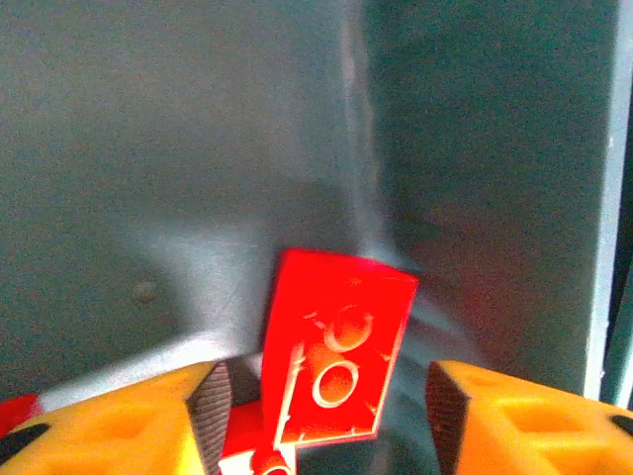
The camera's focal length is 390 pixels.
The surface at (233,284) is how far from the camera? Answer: Approximately 0.106m.
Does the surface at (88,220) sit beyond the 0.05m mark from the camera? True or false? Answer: True.
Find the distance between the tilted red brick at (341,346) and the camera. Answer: Approximately 0.096m.
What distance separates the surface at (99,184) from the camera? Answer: Approximately 0.087m.
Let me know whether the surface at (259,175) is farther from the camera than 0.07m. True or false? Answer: True.
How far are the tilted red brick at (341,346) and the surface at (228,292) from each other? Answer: Approximately 0.034m.
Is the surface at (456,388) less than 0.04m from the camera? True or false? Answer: False.
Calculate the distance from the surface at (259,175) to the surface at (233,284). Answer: Approximately 0.031m.
